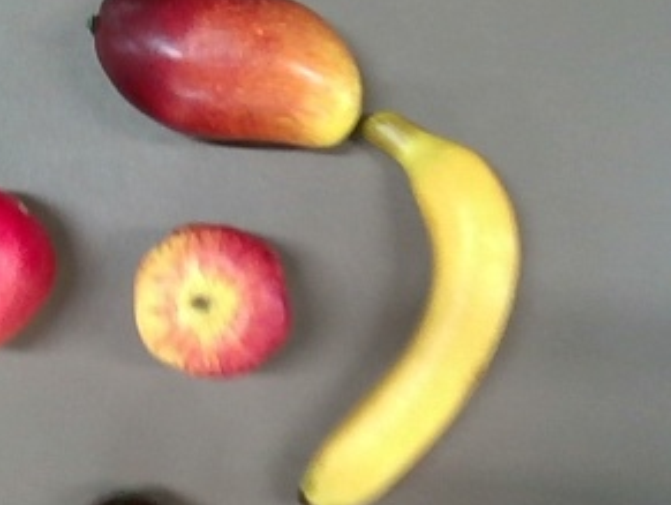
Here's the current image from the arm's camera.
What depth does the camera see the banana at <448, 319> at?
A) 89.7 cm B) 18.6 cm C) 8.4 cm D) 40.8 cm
D
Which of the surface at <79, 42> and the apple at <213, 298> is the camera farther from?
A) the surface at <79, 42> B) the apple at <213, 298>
A
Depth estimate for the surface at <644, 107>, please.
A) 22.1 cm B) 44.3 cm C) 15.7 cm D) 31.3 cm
B
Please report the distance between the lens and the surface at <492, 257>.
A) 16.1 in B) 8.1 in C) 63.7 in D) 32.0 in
A
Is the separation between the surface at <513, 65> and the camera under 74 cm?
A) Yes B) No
A
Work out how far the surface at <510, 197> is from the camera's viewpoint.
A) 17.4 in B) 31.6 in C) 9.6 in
A
